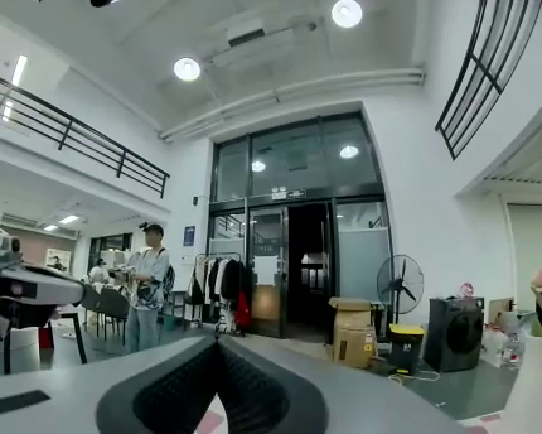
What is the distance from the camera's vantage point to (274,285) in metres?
3.340

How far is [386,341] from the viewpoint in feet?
8.766

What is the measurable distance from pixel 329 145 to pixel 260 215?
2023 millimetres

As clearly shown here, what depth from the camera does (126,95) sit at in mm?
3384

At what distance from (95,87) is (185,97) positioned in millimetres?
2170

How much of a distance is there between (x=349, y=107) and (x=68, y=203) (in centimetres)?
628.7

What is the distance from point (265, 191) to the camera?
4.038m

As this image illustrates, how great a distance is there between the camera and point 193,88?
402.6 centimetres

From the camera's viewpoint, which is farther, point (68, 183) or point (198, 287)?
point (198, 287)

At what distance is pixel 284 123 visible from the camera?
168.68 inches

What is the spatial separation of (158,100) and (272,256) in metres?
4.728

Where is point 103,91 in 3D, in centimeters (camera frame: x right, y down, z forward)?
(-331.7, -291.0, 279.3)

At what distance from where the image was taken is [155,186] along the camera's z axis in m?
4.076

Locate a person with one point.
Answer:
(146, 281)

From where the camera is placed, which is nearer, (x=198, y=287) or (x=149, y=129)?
(x=198, y=287)

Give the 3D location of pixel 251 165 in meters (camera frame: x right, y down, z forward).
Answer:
(-0.416, -1.160, 4.330)

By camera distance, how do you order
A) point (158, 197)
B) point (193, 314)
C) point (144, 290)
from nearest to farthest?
point (144, 290) < point (193, 314) < point (158, 197)

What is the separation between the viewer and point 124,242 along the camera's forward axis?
4.477 m
